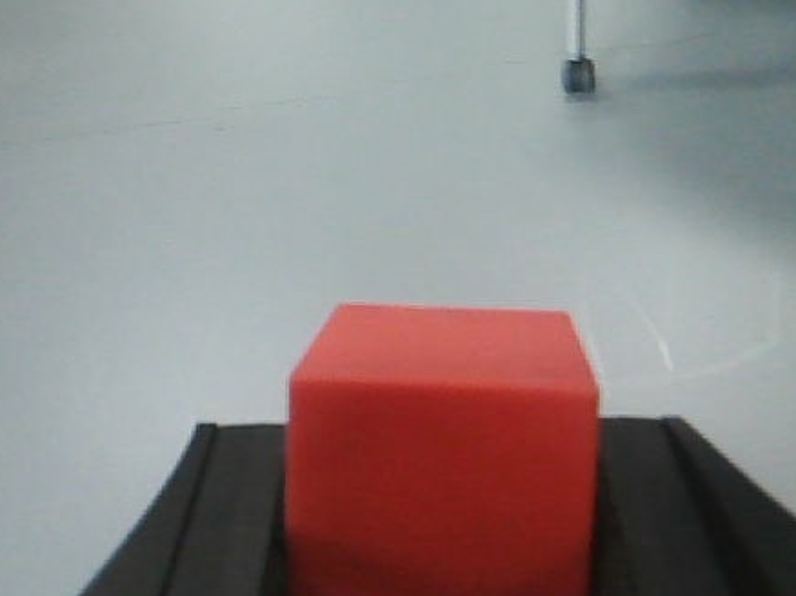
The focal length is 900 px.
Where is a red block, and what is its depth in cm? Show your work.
Pixel: (444, 424)
Endpoints: (287, 478), (592, 493)
Span in pixels = √((592 − 287)² + (493 − 478)²) = 305 px
True span ≈ 3.9 cm
Distance = focal length × true span ÷ span in pixels = 900 × 3.9 ÷ 305 = 11.5 cm
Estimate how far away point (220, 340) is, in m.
1.316
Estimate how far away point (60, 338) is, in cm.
139.8
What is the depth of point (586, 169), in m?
1.381
